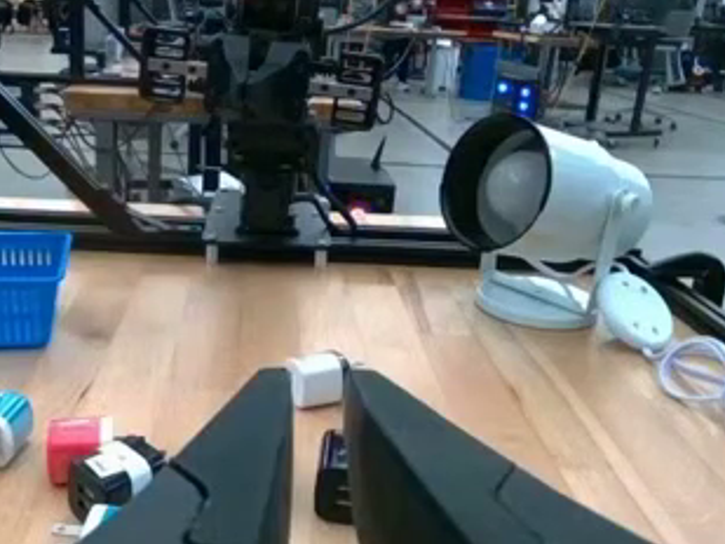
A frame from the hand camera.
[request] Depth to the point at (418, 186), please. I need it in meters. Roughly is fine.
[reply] Measured from the camera, the point at (418, 186) is 4.53 metres away.
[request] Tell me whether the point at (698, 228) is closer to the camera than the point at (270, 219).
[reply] No
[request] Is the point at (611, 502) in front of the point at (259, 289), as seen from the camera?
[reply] Yes
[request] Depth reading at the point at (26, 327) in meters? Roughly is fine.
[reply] The camera is separated from the point at (26, 327) by 0.52 metres.
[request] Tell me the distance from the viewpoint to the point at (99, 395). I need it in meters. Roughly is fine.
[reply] From the lens, the point at (99, 395) is about 0.48 metres away.
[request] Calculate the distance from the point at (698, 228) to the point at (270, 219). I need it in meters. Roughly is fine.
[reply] The Euclidean distance from the point at (698, 228) to the point at (270, 219) measures 4.11 metres.
